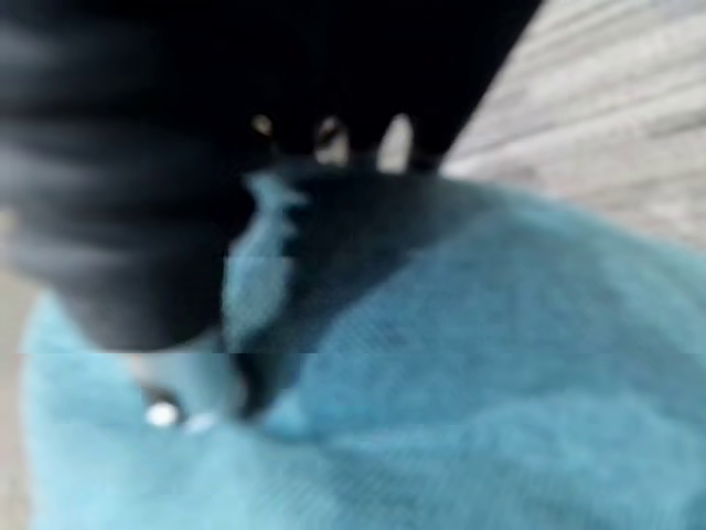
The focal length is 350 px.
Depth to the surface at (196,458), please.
Roughly 10.5 centimetres from the viewpoint.
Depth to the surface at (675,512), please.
Roughly 8.0 centimetres from the viewpoint.
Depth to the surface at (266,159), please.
Roughly 10.6 centimetres from the viewpoint.
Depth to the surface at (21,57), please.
Roughly 5.8 centimetres from the viewpoint.
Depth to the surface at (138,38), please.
Roughly 6.1 centimetres from the viewpoint.
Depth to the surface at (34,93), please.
Roughly 6.2 centimetres from the viewpoint.
